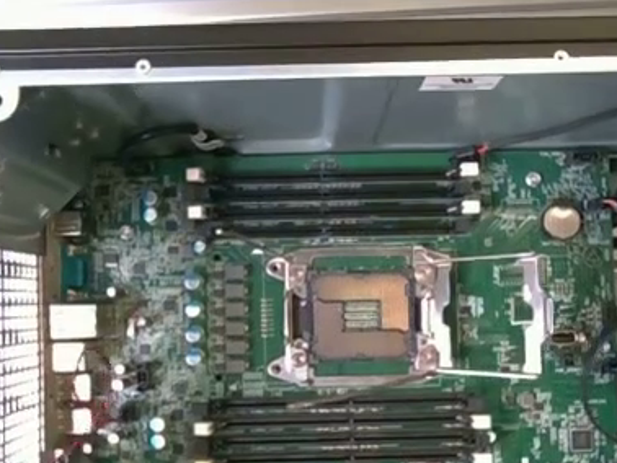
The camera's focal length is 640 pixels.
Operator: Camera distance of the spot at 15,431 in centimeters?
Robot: About 29 cm from the camera.
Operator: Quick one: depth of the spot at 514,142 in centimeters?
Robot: It's 35 cm away.
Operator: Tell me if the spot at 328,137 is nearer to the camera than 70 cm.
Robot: Yes
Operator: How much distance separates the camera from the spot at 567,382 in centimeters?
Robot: Somewhere near 35 cm.
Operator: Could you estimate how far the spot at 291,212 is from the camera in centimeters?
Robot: 36 cm from the camera.
